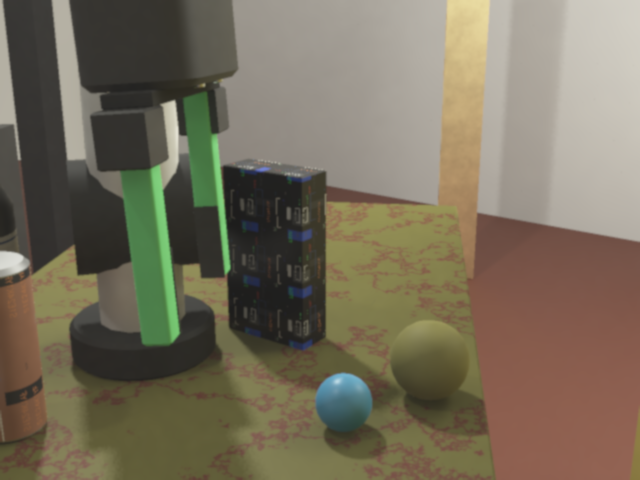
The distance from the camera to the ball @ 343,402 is 0.584 metres.
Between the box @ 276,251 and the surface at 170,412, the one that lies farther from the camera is the box @ 276,251.
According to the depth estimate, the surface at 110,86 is 0.322 metres from the camera.
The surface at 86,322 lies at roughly 0.717 metres from the camera.
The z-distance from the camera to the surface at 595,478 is 1.825 metres.
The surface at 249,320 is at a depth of 0.772 metres.
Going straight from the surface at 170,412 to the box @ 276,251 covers 0.176 metres.
